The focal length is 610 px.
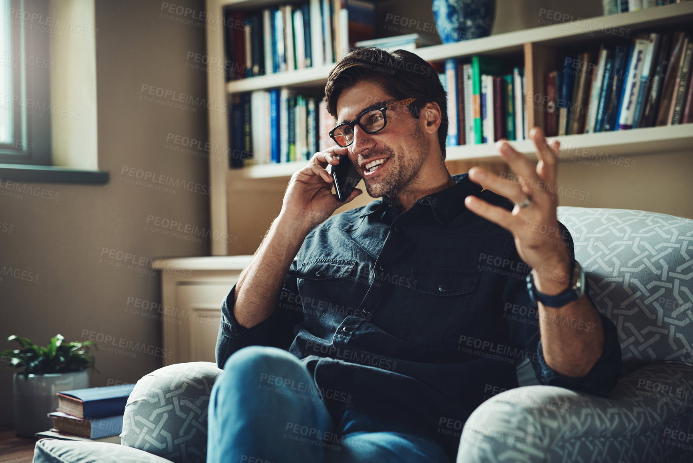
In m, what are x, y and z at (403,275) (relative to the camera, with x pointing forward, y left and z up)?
(1.20, -0.11, -0.09)

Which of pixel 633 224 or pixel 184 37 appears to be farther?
pixel 184 37

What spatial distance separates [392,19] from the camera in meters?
2.24

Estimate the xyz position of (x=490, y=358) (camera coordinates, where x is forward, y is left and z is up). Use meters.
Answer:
(1.12, -0.26, -0.23)

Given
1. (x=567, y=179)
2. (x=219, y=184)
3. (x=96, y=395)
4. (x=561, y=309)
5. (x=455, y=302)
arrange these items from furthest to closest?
(x=219, y=184) → (x=567, y=179) → (x=96, y=395) → (x=455, y=302) → (x=561, y=309)

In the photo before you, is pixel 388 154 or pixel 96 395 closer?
pixel 388 154

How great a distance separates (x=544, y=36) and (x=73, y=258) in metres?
1.67

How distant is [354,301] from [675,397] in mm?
584

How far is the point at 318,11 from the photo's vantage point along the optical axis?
2.12m

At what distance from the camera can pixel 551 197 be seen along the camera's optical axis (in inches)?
31.3

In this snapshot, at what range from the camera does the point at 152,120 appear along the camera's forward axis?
233cm

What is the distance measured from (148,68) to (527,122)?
4.70 ft

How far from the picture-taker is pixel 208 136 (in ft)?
8.10

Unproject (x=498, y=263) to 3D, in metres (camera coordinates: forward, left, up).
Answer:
(1.13, -0.28, -0.06)

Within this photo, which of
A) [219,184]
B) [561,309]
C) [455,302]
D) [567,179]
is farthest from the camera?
[219,184]

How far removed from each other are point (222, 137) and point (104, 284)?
2.27ft

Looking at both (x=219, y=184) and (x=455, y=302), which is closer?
(x=455, y=302)

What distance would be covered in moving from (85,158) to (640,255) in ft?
6.03

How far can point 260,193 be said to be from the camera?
8.02 ft

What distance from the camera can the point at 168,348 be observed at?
225 centimetres

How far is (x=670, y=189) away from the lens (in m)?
1.79

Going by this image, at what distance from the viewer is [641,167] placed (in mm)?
1832

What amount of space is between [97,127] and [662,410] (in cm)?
194
